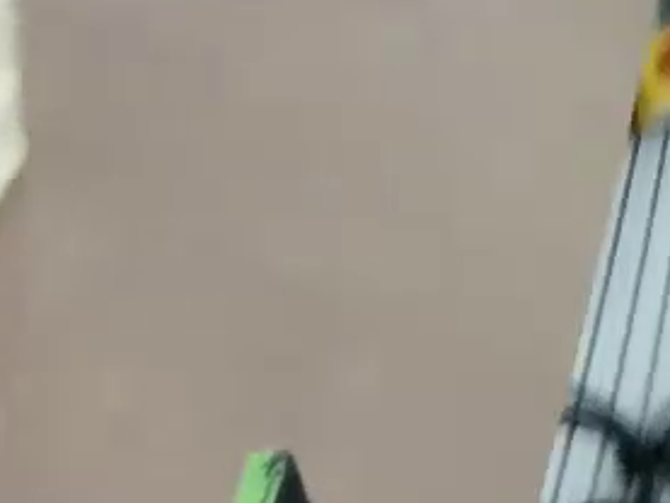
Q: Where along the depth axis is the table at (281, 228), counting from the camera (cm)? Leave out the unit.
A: 49.5
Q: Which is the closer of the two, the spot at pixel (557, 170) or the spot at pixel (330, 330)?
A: spot at pixel (330, 330)
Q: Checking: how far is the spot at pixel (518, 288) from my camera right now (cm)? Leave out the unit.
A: 52.5
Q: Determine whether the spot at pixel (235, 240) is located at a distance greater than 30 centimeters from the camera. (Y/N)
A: Y
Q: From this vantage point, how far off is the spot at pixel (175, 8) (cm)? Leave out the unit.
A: 52.8
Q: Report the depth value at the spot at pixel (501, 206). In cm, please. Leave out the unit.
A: 54.4
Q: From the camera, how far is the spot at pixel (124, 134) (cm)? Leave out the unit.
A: 48.8
